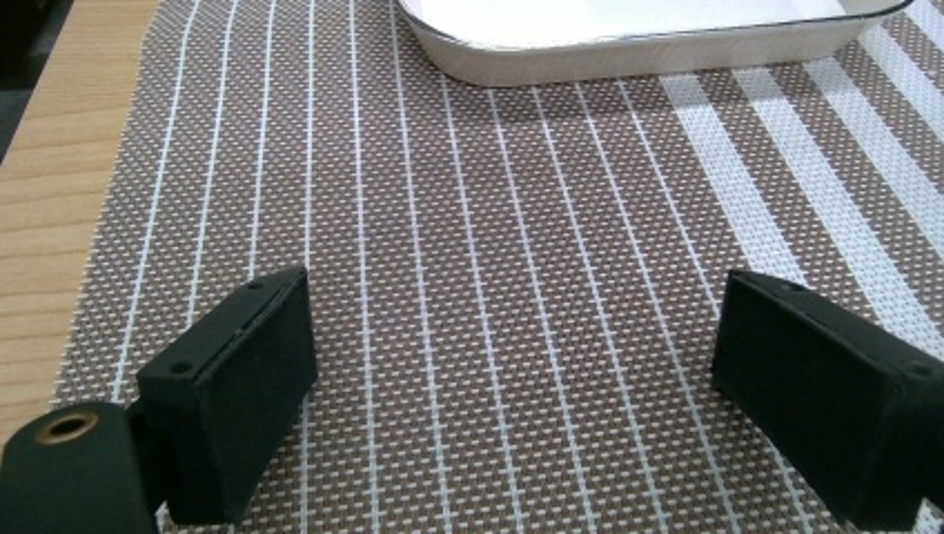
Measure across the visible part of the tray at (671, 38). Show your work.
Physical size ≈ 12.1 cm
Edge pixels: (421, 43), (847, 43)
Size in pixels = 847 - 421 = 426 px
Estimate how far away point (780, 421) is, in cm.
7.3
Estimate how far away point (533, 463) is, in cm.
9.2
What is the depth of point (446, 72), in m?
0.139
